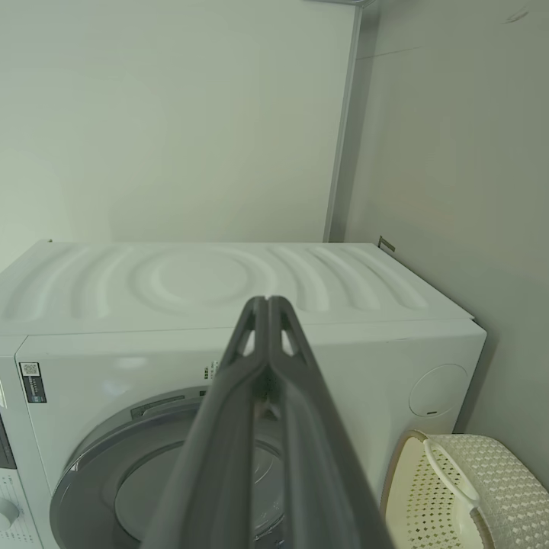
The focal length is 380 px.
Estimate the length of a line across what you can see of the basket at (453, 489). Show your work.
Actual span ≈ 22.5 cm
Edge pixels: (383, 489), (544, 489)
Span in pixels = 544 − 383 = 161 px
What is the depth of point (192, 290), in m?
0.685
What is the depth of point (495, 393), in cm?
56.4
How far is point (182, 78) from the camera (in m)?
0.929
